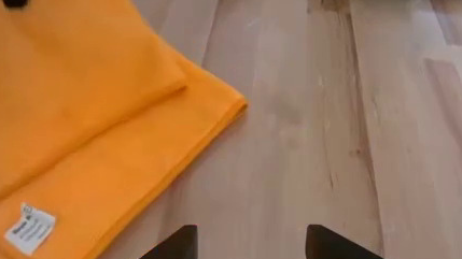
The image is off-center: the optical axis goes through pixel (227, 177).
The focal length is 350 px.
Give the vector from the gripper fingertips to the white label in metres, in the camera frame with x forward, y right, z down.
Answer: (0.086, -0.119, 0.011)
